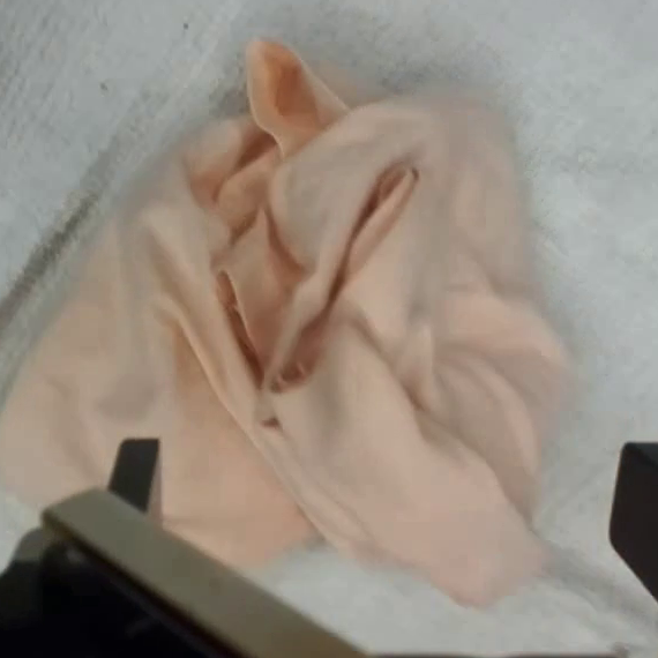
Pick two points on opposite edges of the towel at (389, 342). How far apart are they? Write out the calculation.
Real size ≈ 18.3 cm
Edge pixels: (89, 254), (555, 392)
Size in pixels = √((555 − 89)² + (392 − 254)²) = 486 px
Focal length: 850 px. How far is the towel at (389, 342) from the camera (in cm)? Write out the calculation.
Depth = focal length × real size ÷ size in pixels = 850 × 18.3 ÷ 486 = 32.0 cm
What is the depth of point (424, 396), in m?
0.319
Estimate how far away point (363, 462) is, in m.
0.322
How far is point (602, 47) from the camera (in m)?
0.293
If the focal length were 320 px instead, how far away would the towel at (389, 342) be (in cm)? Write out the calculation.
Depth = focal length × real size ÷ size in pixels = 320 × 18.3 ÷ 486 = 12.0 cm
